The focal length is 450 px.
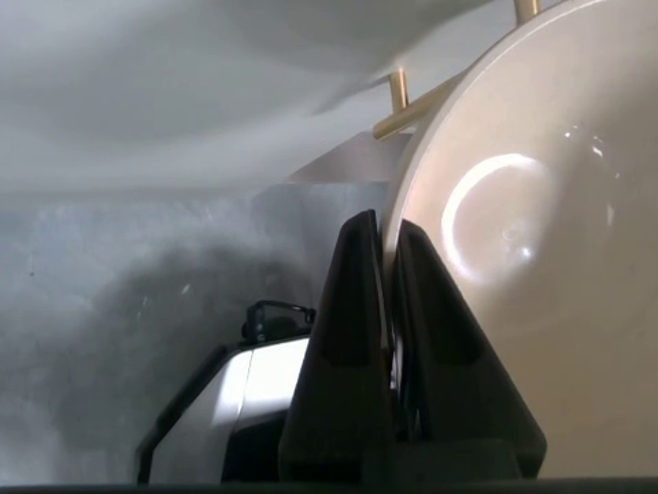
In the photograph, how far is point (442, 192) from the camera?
160mm

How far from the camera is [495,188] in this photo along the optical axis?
6.69 inches

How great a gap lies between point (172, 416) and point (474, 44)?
48.8cm

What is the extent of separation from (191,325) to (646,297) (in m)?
0.690

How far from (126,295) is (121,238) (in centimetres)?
8.9

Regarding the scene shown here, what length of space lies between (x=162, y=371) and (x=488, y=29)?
0.687 m

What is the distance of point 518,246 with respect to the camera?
0.177 metres

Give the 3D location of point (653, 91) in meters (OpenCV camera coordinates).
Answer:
(0.112, -0.054, 0.148)

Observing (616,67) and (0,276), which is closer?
(616,67)

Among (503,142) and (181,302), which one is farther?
(181,302)

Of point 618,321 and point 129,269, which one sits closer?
point 618,321

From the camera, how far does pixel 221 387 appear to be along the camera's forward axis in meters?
0.521

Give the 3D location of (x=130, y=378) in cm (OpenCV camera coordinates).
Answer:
(-31.2, 20.7, 71.5)

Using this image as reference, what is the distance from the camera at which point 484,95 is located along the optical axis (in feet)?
0.458

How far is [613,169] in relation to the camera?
169 mm

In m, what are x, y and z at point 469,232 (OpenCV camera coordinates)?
(0.055, -0.005, 0.171)

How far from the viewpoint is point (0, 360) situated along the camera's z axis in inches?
25.19

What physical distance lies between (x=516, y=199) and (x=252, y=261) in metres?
0.664

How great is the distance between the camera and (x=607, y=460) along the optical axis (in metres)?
0.148

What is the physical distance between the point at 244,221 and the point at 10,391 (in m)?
0.421

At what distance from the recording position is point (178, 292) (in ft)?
2.427
